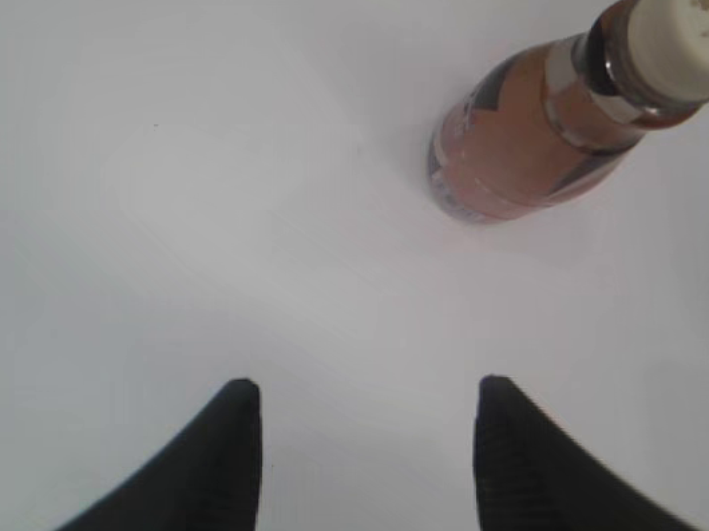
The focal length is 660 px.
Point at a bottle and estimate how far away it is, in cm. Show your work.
Location: (551, 121)
Edge pixels: (569, 38), (638, 141)
Size in the image = √((638 − 569)² + (141 − 38)²) = 124 px
Real size ≈ 3.6 cm
Distance = focal length × real size ÷ size in the image = 660 × 3.6 ÷ 124 = 19.2 cm
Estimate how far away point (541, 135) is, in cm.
20.7
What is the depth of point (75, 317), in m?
0.269
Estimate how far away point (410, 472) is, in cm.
28.8
